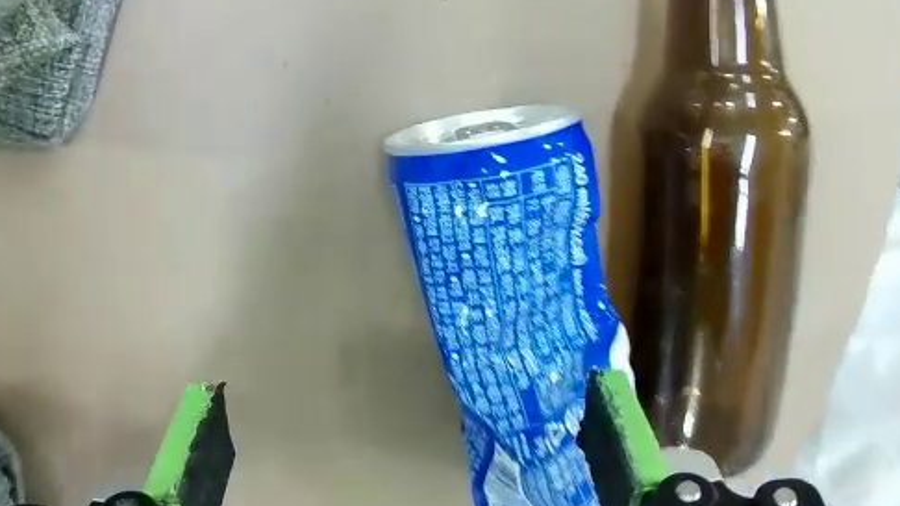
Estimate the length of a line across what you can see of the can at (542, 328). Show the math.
Real size ≈ 4.6 cm
Edges: (440, 354), (615, 311)
Size in the image = √((615 - 440)² + (354 - 311)²) = 180 px
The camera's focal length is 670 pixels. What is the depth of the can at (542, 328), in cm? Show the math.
Depth = focal length × real size / size in the image = 670 × 4.6 / 180 = 17.1 cm
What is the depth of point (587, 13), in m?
0.193
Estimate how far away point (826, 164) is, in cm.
21.8
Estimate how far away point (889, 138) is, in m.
0.222
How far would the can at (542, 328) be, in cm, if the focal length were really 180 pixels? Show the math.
Depth = focal length × real size / size in the image = 180 × 4.6 / 180 = 4.6 cm
